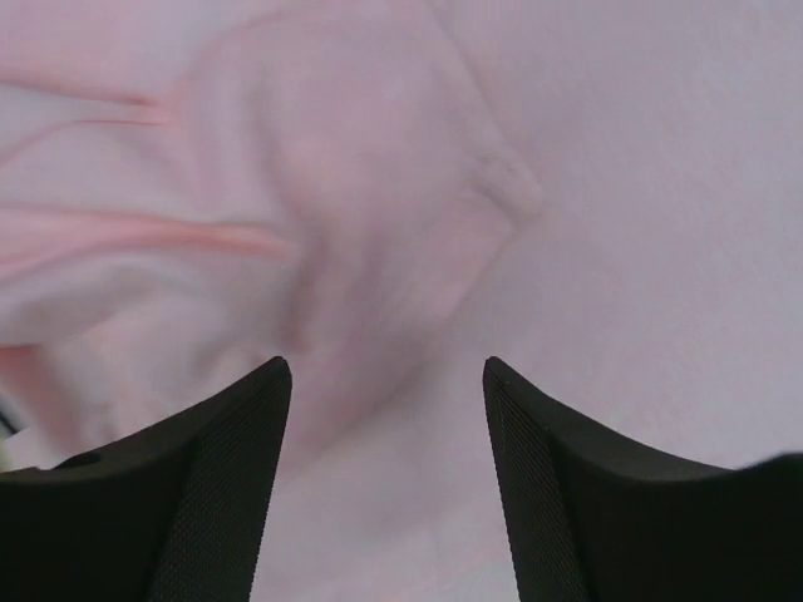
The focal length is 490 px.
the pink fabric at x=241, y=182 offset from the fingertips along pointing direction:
0.057 m.
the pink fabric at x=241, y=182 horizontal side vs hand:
Left.
